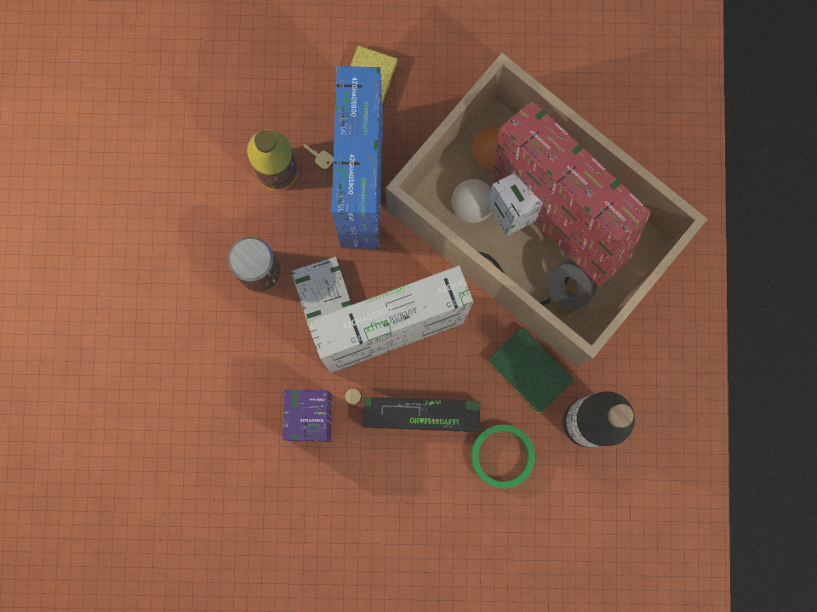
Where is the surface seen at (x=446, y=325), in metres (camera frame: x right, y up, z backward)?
(0.056, -0.028, -1.895)

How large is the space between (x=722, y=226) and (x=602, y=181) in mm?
354

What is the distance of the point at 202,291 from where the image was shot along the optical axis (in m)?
1.983

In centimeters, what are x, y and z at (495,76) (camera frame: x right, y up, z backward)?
(12.8, 33.5, -187.9)

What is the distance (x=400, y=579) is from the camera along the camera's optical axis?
1.933m

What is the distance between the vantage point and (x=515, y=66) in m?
1.854

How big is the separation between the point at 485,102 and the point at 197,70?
0.456 metres

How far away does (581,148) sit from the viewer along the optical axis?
1.750m

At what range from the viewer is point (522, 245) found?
78.45 inches

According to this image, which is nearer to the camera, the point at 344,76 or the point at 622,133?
the point at 344,76

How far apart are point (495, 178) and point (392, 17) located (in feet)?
1.105

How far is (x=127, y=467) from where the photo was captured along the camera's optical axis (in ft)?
6.396

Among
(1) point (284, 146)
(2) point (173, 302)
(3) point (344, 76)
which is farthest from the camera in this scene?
(2) point (173, 302)

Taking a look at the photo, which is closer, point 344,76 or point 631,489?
point 344,76

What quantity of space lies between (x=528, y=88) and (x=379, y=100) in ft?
0.854

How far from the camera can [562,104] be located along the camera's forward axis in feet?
6.064

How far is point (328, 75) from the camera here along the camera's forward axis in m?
2.025
